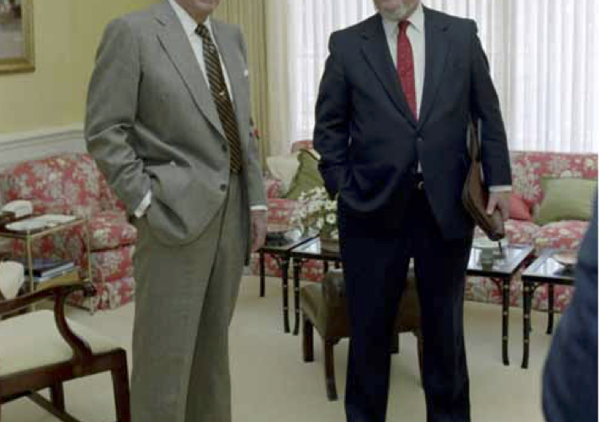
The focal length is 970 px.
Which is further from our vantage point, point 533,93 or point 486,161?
point 533,93

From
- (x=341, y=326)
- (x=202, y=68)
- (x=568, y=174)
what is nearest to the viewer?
(x=202, y=68)

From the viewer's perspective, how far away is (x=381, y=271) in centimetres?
359

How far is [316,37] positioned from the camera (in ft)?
25.5

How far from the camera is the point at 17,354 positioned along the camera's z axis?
360cm

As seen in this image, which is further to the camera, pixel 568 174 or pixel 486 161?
pixel 568 174

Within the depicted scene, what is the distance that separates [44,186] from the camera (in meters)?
6.40

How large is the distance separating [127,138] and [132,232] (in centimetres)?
338

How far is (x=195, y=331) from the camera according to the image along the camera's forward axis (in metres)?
3.18

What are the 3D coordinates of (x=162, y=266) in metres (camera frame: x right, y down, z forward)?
(-0.46, 0.18, 3.11)

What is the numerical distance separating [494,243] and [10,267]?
2.71 meters

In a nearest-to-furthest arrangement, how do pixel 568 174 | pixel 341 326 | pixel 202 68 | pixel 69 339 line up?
pixel 202 68, pixel 69 339, pixel 341 326, pixel 568 174

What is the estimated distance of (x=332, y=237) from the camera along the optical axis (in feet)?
17.6

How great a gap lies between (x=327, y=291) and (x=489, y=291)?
1765 millimetres

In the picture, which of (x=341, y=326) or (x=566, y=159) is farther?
(x=566, y=159)

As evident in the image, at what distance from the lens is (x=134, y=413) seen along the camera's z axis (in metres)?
3.22

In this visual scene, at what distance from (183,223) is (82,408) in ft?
5.77

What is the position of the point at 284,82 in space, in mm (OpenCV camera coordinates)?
(-171, -1033, 7888)

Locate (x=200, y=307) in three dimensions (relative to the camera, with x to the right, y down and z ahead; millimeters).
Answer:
(-344, 317, 3178)

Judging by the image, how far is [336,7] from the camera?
7.66m

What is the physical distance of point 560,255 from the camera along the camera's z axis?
200 inches

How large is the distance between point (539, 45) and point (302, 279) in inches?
93.8

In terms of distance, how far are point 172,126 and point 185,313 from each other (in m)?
0.60
